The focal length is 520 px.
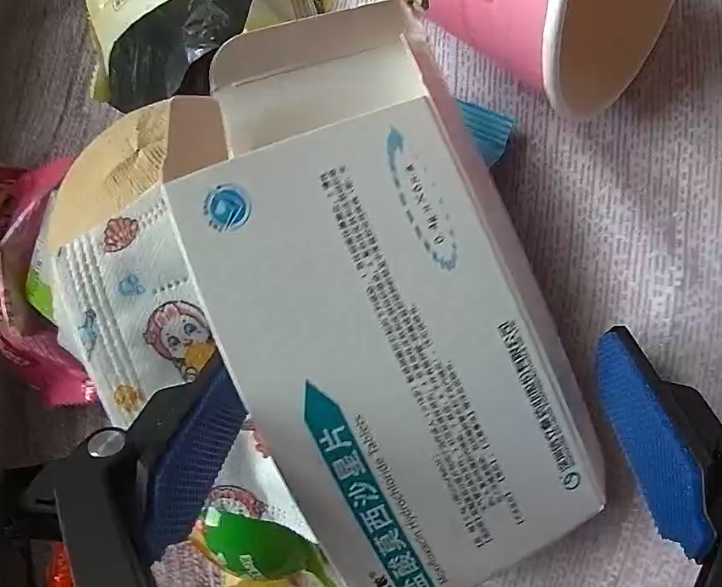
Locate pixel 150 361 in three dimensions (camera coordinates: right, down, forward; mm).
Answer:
(-52, 18, 120)

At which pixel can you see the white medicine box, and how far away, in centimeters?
(386, 326), 10.3 centimeters

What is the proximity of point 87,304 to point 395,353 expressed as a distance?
78 mm

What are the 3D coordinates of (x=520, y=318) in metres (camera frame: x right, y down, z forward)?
(0.034, 0.006, 0.107)

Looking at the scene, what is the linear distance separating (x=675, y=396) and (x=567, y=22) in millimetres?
73

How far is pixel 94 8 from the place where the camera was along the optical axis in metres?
0.172

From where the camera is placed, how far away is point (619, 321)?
128mm

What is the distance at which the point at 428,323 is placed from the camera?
104 mm

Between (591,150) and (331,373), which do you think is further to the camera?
(591,150)

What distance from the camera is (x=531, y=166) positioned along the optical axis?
138mm

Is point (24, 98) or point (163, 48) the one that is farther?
point (24, 98)

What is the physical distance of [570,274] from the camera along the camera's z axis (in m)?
0.134

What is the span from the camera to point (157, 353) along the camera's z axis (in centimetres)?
12.0

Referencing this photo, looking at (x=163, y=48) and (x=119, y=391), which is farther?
(x=163, y=48)

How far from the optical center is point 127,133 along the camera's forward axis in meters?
0.141

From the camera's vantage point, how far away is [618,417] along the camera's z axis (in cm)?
10.1

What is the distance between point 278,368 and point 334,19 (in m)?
0.081

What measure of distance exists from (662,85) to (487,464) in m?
0.112
